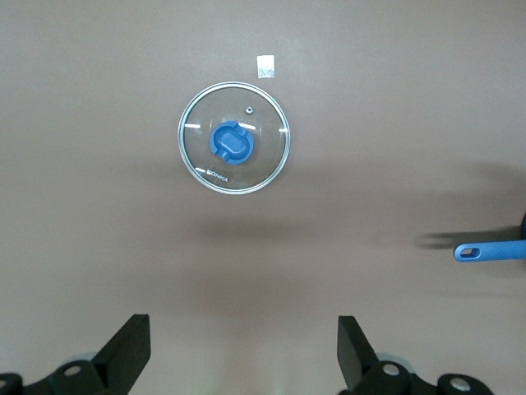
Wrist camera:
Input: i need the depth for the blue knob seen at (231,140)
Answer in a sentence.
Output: It's roughly 451 mm from the lens.
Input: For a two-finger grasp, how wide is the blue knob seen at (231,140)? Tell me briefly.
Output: Maybe 62 mm.
